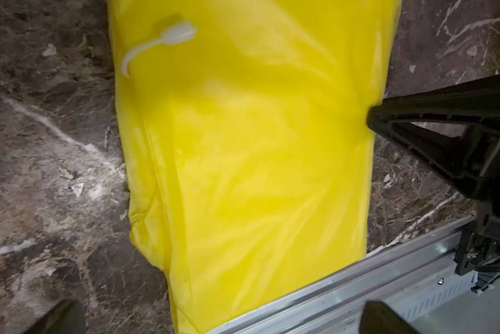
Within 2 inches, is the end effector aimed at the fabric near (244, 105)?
yes
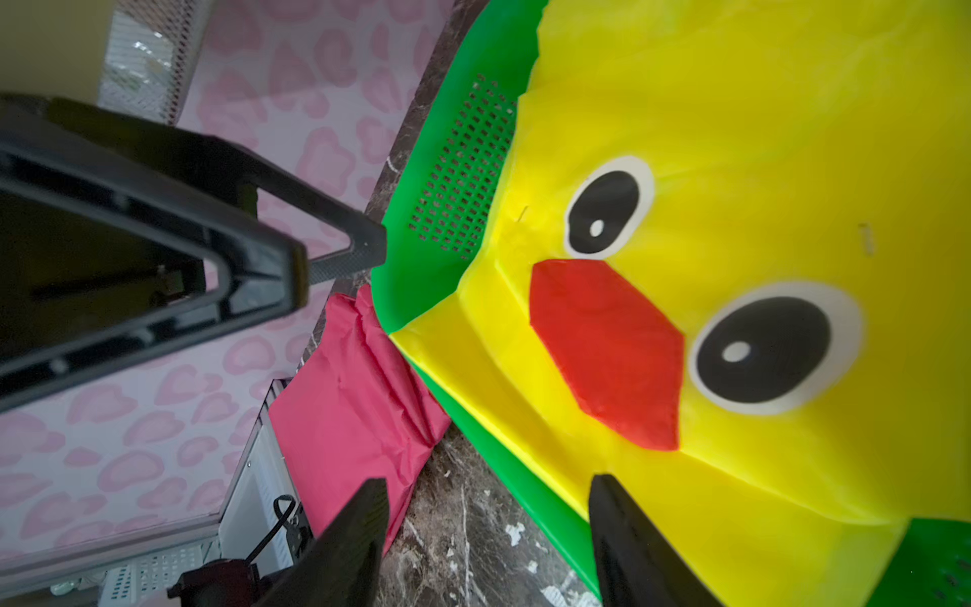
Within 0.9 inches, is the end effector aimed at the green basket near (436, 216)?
no
